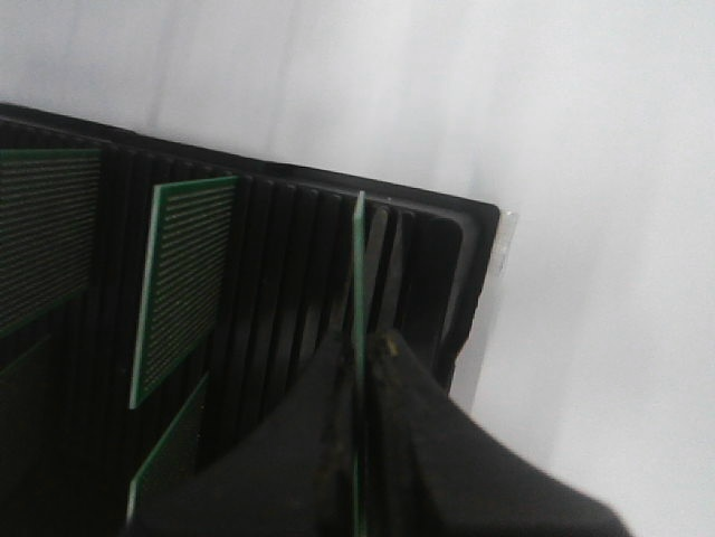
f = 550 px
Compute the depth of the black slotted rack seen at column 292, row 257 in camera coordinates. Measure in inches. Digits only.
8.2
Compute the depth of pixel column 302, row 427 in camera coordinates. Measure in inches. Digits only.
3.0
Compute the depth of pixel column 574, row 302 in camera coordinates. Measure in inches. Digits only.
8.2
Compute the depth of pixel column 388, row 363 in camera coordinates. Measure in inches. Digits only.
3.8
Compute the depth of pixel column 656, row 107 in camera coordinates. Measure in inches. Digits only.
7.8
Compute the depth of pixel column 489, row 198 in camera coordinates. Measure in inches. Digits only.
8.6
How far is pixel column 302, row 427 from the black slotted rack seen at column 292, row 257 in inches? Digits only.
5.3
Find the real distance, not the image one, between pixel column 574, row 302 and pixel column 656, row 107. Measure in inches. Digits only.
3.0
